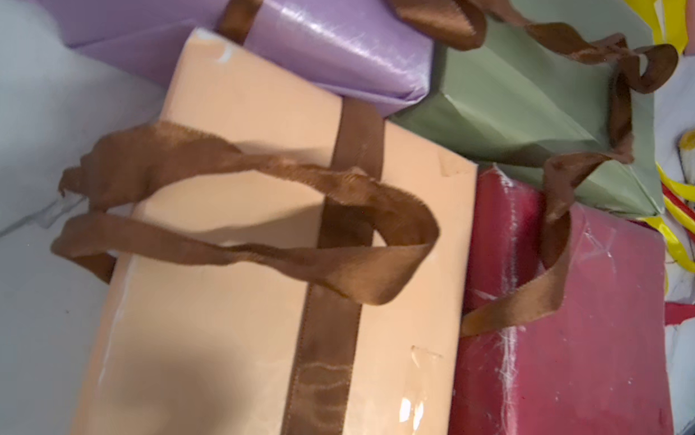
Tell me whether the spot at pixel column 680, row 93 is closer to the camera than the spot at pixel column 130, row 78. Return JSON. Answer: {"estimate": false}
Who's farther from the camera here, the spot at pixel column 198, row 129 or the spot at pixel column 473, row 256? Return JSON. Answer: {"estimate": "spot at pixel column 473, row 256"}
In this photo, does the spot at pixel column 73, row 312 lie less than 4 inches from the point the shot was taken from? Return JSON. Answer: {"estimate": false}
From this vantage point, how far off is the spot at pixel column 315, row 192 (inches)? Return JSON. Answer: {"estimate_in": 5.1}
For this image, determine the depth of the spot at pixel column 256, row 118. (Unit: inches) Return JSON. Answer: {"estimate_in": 4.8}
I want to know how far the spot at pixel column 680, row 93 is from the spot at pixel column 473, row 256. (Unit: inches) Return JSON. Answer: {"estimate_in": 17.7}
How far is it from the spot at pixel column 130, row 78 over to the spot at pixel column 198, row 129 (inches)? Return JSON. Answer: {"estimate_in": 3.1}
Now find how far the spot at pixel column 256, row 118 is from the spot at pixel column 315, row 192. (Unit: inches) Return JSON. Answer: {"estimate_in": 1.2}
